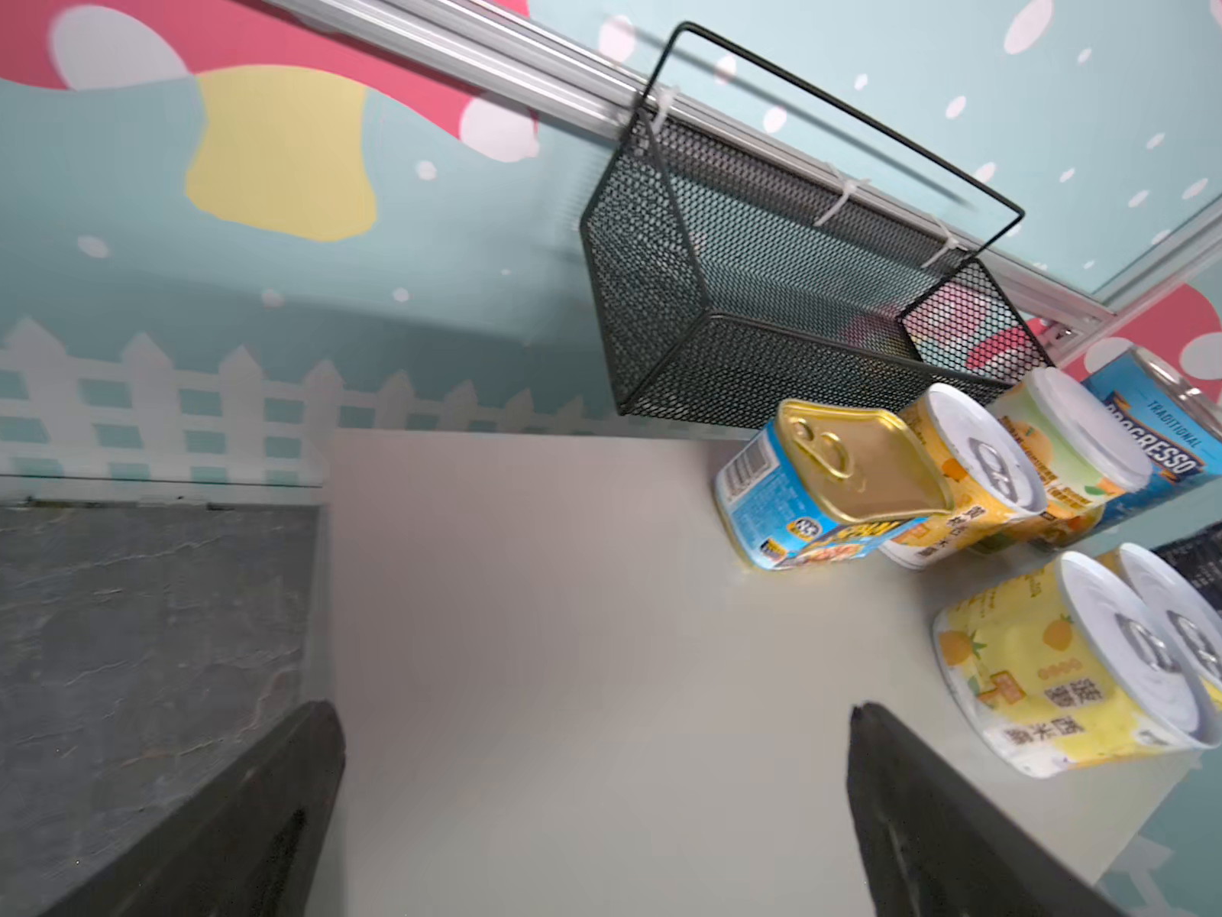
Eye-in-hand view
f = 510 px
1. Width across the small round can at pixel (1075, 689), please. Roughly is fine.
91 mm
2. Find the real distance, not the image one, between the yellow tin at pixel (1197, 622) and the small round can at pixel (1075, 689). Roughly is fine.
116 mm
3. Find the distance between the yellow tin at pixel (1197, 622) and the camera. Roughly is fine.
251 mm
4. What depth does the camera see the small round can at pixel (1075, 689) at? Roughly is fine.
203 mm
